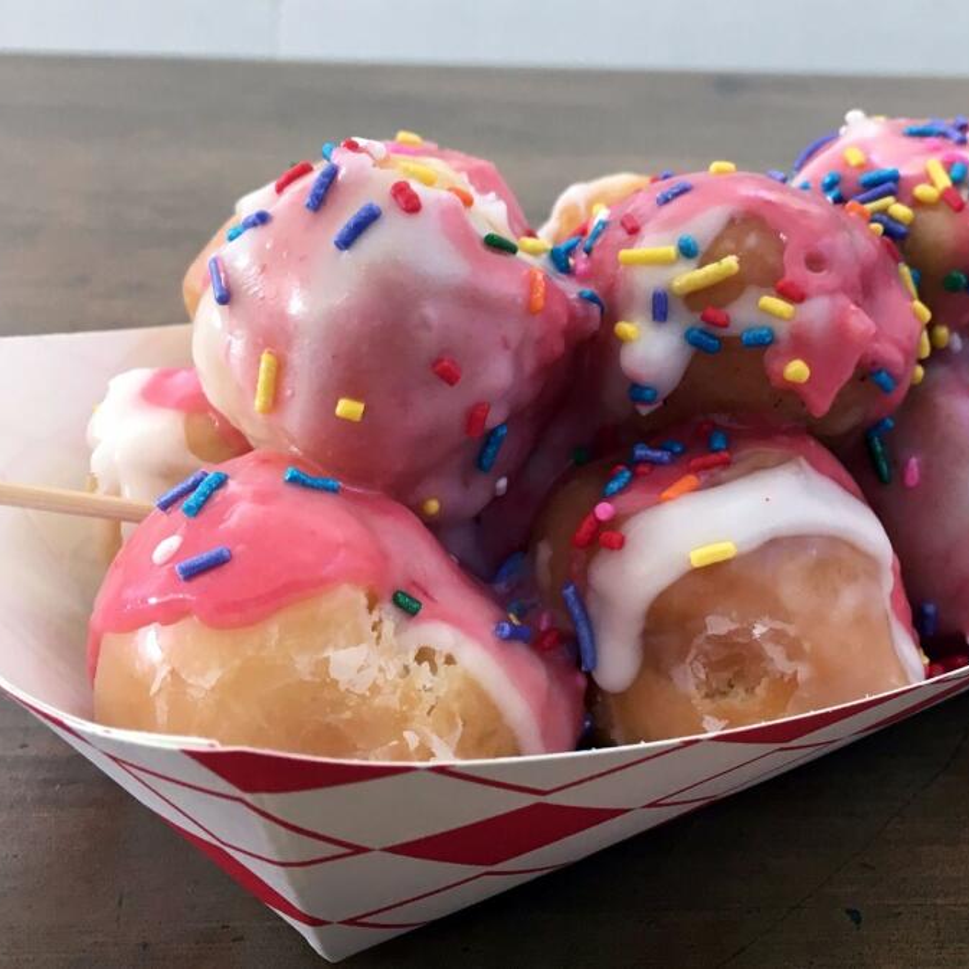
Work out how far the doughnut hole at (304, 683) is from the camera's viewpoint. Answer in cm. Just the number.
17.6

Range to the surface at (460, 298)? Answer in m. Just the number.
0.185

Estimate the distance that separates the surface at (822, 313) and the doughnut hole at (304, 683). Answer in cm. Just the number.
7.0

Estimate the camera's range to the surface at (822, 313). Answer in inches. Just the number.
7.7

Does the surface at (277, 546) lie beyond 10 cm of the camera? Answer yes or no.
yes

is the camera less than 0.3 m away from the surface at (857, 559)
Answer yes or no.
yes

